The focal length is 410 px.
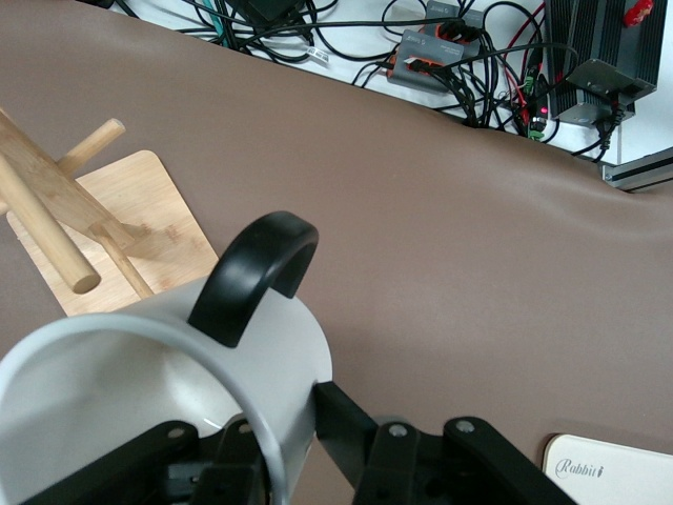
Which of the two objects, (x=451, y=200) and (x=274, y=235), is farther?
(x=451, y=200)

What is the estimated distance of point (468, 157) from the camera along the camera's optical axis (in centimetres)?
60.1

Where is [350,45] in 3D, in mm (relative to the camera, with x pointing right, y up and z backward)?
(15, 299, -575)

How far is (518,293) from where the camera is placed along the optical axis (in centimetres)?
60.0

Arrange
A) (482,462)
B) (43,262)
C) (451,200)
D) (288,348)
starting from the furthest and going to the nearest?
(451,200) > (43,262) > (288,348) > (482,462)

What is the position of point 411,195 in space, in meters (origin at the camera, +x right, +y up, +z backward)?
(0.100, 0.086, -0.567)

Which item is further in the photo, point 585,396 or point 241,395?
point 585,396

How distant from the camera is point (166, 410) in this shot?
0.177 metres

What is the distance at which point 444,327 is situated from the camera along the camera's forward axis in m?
0.558

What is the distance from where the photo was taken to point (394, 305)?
1.771ft

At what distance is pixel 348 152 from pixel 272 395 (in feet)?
1.542

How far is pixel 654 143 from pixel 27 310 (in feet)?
3.241

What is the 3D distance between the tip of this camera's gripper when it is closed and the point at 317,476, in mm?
376

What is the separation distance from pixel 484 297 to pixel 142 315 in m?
0.542

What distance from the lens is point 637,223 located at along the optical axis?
2.225 ft

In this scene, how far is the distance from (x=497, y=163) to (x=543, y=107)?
0.412 ft

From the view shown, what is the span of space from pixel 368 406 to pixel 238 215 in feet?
0.944

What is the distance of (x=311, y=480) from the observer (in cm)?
48.0

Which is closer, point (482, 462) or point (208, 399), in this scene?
point (482, 462)

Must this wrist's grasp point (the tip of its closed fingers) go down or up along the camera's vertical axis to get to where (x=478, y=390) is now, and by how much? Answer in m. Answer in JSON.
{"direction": "down", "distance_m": 0.123}

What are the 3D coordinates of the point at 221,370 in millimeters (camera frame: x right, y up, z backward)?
(-30, -29, -102)

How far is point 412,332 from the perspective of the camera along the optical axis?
54.3 cm

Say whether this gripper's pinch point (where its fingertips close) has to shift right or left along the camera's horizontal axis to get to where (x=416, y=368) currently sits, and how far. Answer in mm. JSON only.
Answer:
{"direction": "right", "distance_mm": 112}

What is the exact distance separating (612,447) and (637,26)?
62.0 cm

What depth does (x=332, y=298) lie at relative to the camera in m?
0.516

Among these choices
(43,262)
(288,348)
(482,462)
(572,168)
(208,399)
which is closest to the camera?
(482,462)

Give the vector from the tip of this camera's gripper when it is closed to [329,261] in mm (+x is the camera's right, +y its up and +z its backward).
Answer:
(-3, 56, -356)
